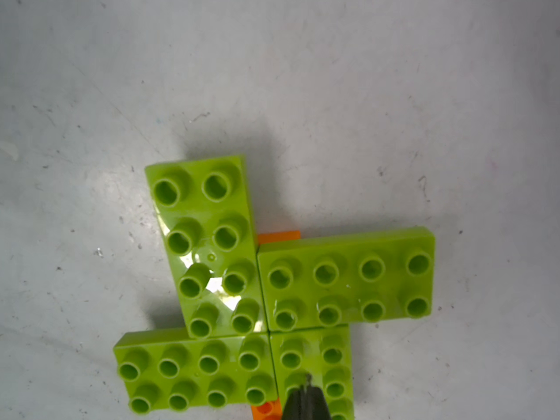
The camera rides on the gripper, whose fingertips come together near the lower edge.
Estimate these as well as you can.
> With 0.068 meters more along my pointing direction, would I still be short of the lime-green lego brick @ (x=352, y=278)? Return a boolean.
False
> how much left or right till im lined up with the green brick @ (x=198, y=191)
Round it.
Left 4 centimeters.
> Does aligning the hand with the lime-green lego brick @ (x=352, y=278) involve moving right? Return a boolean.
True
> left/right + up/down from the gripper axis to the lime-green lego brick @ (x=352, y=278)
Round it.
Right 2 centimeters, then up 3 centimeters.
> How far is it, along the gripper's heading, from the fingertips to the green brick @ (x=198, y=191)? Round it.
3 centimeters.
